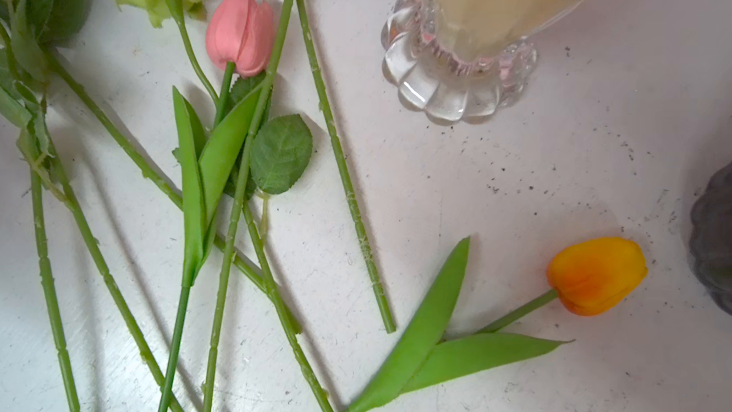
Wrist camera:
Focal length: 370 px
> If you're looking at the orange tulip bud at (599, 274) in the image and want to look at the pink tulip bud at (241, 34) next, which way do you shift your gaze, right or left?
Left.
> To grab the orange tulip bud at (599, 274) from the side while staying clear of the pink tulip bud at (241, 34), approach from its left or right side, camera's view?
Right.
